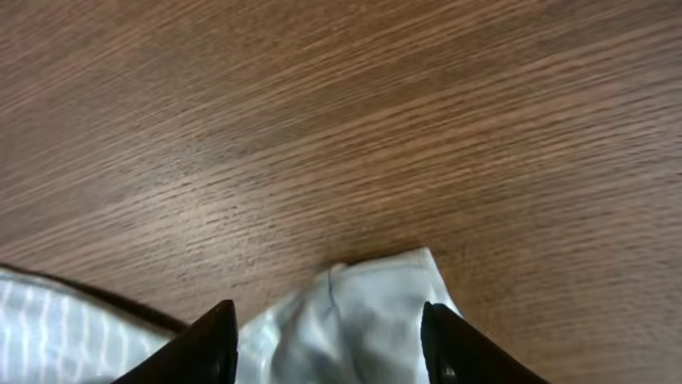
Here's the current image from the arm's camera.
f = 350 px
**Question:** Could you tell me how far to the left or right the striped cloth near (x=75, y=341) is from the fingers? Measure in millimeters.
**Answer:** Left 116 millimeters

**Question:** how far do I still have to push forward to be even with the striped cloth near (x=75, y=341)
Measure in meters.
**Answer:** 0.04 meters

